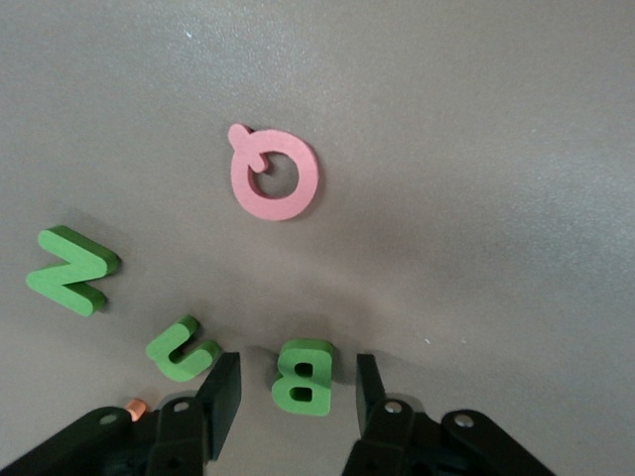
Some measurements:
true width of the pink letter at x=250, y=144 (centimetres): 3.2
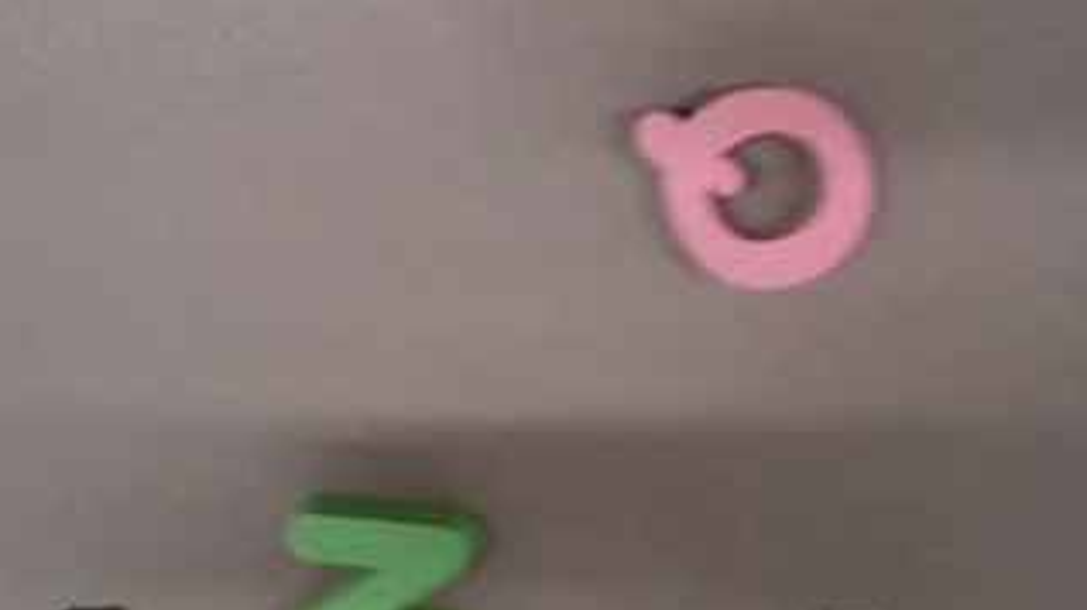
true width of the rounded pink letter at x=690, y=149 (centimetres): 3.4
